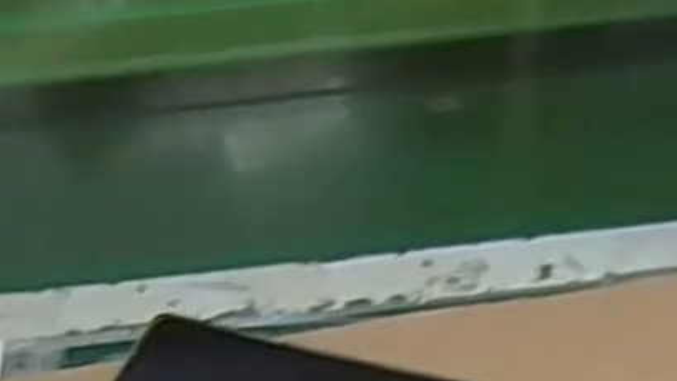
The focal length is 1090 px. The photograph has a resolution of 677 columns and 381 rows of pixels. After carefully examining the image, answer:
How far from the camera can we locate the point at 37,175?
110.3cm

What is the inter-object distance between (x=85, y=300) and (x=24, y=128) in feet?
1.869

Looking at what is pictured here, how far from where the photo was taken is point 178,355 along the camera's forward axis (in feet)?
1.624

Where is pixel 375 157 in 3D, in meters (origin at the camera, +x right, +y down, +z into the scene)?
(0.038, -0.036, 1.174)

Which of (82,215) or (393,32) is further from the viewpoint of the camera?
(82,215)

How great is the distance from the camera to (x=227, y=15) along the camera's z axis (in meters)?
0.960

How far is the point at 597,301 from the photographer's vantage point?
0.539 metres

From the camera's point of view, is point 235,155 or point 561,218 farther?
point 561,218

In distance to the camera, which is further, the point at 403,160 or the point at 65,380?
the point at 403,160

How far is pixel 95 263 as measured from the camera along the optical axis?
1.154 meters

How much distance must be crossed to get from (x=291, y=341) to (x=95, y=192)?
2.112 feet

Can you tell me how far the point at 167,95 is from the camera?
106.6 centimetres

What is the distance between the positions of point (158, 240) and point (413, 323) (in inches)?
25.32

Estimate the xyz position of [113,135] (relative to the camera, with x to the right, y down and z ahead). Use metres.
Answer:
(-0.226, -0.055, 1.083)

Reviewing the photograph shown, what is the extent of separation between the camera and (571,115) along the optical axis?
3.910ft

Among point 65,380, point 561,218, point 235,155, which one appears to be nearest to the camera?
point 65,380

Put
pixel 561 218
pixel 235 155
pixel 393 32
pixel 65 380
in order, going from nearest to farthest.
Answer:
pixel 65 380, pixel 393 32, pixel 235 155, pixel 561 218

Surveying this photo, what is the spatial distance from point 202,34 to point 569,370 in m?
0.559

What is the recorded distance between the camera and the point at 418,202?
120.2 centimetres

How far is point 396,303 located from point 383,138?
0.633 meters

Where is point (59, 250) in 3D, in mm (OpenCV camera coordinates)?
(-297, 64, 1143)

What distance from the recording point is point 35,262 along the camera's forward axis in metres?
1.144

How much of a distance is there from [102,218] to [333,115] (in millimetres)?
265
